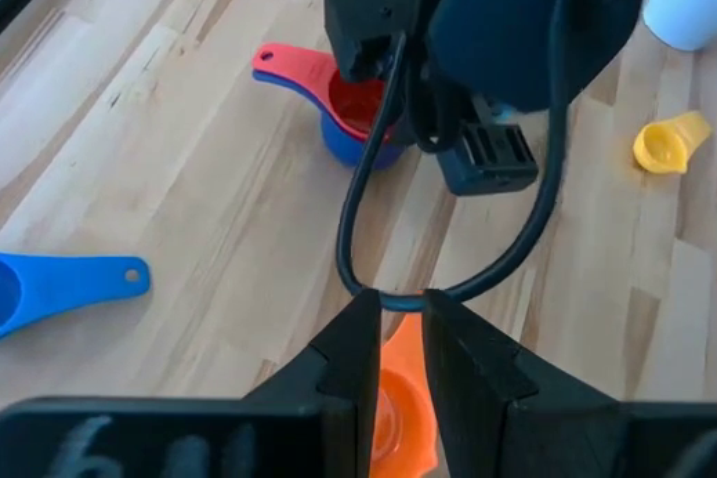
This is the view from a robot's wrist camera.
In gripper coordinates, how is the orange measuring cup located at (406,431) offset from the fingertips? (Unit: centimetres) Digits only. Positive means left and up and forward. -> (-1.8, -17.7, 14.5)
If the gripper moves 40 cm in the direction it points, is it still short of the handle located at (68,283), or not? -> No
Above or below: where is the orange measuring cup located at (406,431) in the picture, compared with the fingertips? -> Below
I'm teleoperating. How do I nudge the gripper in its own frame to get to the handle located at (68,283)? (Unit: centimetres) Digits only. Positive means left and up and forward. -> (20.8, -7.7, 16.9)
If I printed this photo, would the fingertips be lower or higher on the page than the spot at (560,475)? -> Higher
